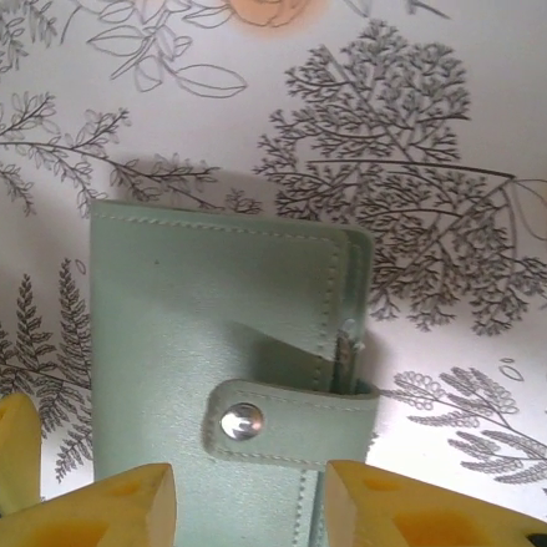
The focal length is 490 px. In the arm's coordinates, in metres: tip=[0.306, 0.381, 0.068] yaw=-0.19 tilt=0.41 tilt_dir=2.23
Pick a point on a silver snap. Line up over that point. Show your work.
Silver snap: at (241, 423)
Where the gripper would land: (284, 424)
Gap right in the image ≈ -0.010 m
Gap up in the image ≈ 0.001 m
Image right, in the arm's axes = (cos(yaw), sin(yaw)) = (cos(-0.19), sin(-0.19)) = (0.982, -0.189)
Image up, in the arm's axes = (-sin(yaw), cos(yaw)) = (0.189, 0.982)
Move = gap right · image right + gap up · image up = -0.010 · (0.982, -0.189) + 0.001 · (0.189, 0.982) = (-0.010, 0.003) m
Goal = tip + move = (0.306, 0.381) + (-0.010, 0.003) = (0.296, 0.384) m
Length of the move = √((-0.010)² + 0.003²) = 0.010 m
Lined up before moving (within 0.02 m)? 0.010 < 0.02, so yes
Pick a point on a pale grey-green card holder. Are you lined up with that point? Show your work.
Pale grey-green card holder: at (203, 348)
Where the gripper would land: (284, 424)
Gap right in the image ≈ -0.023 m
Gap up in the image ≈ 0.016 m
Image right, in the arm's axes = (cos(yaw), sin(yaw)) = (cos(-0.19), sin(-0.19)) = (0.982, -0.189)
Image up, in the arm's axes = (-sin(yaw), cos(yaw)) = (0.189, 0.982)
Move = gap right · image right + gap up · image up = -0.023 · (0.982, -0.189) + 0.016 · (0.189, 0.982) = (-0.020, 0.020) m
Goal = tip + move = (0.306, 0.381) + (-0.020, 0.020) = (0.286, 0.401) m
Length of the move = √((-0.020)² + 0.020²) = 0.028 m
Lined up (within 0.02 m)? 0.028 ≥ 0.02, so no
